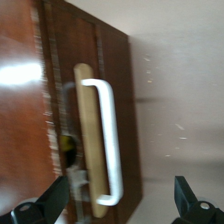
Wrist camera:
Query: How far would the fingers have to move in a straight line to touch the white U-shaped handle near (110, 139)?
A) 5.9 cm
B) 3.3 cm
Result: A
